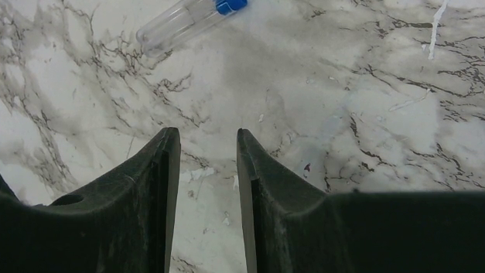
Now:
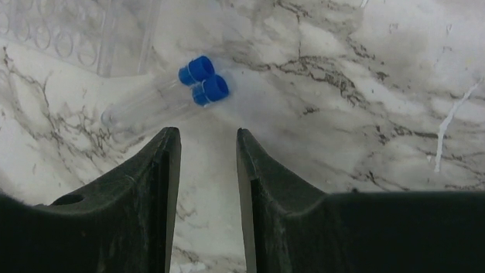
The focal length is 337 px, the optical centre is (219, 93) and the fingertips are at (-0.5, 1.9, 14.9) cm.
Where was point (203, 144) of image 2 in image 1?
[222, 54]
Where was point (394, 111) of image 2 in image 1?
[393, 6]
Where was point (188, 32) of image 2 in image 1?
out of view
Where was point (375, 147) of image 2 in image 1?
[374, 41]
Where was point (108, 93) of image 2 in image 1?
[144, 17]
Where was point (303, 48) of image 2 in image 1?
out of view
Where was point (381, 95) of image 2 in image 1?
out of view
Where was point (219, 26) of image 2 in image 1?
out of view
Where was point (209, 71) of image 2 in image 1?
out of view
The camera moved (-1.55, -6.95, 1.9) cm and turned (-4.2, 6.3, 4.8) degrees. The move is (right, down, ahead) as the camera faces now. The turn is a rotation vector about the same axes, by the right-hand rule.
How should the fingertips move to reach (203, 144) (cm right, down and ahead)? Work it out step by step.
In image 1: (222, 54)
Lens distortion: small
With the camera's turn undone = (222, 54) rotated by (4.2, -6.3, -4.8) degrees = (180, 30)
Shift in y = 30 − 144 = -114 px
Pixels from centre = 30 − 93 = -63 px
Depth = (focal length × move down − pixels from centre × move ahead) / shift = (337 × (-6.95) − (-63) × 1.9) / (-114) = (-2342.15 − (-119.7)) / (-114) = -2222.45 / (-114) = 19.5 cm
Right of the camera = (x − centre x) × depth / focal length = (203 − 219) × 19.5 / 337 = -0.9 cm
Down from the camera = (y − centre y) × depth / focal length = (144 − 93) × 19.5 / 337 = 3.0 cm
Offset = (right, down, depth) − fingertips = (-0.9, 3.0, 19.5) − (-0.5, 1.9, 14.9) = (-0.4, 1.1, 4.6) cm
Between the fingers? no
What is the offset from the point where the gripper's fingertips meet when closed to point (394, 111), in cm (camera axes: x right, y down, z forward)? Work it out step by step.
In image 1: (393, 6)
Lens distortion: small
With the camera's turn undone = (393, 6) rotated by (4.2, -6.3, -4.8) degrees = (343, -29)
Shift in y = -29 − 111 = -140 px
Pixels from centre = -29 − 93 = -122 px
Depth = (focal length × move down − pixels from centre × move ahead) / shift = (337 × (-6.95) − (-122) × 1.9) / (-140) = (-2342.15 − (-231.8)) / (-140) = -2110.35 / (-140) = 15.1 cm
Right of the camera = (x − centre x) × depth / focal length = (394 − 219) × 15.1 / 337 = 7.8 cm
Down from the camera = (y − centre y) × depth / focal length = (111 − 93) × 15.1 / 337 = 0.8 cm
Offset = (right, down, depth) − fingertips = (7.8, 0.8, 15.1) − (-0.5, 1.9, 14.9) = (8.3, -1.1, 0.2) cm
Between the fingers? no
